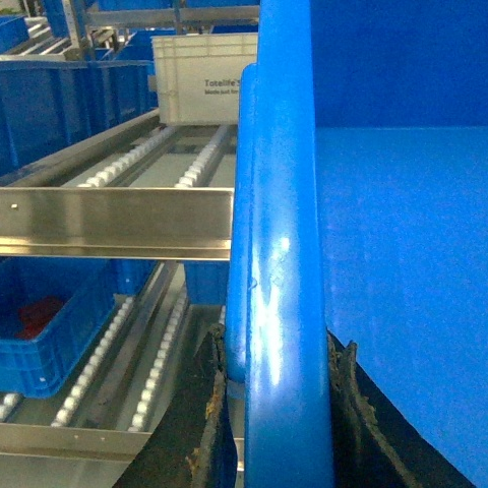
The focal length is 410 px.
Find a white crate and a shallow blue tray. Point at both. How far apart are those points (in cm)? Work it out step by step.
White crate: pixel (204, 76), depth ≈ 116.0 cm
Shallow blue tray: pixel (11, 330), depth ≈ 108.2 cm
Difference in the image plane ≈ 87.3 cm
Depth difference = 116.0 − 108.2 = 7.8 cm
Total distance = √(difference in the image plane² + depth difference²) = √(87.3² + 7.8²) = 87.6 cm
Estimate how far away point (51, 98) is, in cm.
78.3
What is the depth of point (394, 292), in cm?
24.4
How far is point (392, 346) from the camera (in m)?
0.230
